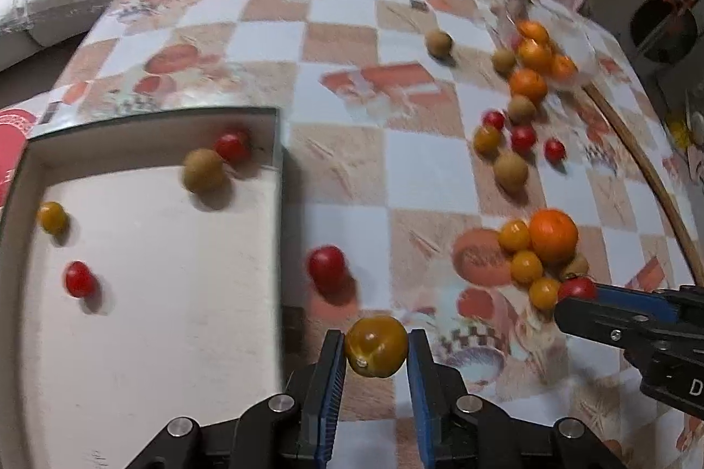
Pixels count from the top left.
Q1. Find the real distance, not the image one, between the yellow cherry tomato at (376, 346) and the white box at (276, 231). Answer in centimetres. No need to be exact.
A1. around 8 cm

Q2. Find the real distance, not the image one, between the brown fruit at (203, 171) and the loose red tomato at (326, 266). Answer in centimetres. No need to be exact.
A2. around 9 cm

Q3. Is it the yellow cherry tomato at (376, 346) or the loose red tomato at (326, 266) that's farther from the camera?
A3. the loose red tomato

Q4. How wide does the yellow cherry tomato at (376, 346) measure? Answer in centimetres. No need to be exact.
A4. around 2 cm

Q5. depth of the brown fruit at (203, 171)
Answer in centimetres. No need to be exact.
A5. around 17 cm

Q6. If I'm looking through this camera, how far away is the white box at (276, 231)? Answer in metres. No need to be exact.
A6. around 0.16 m

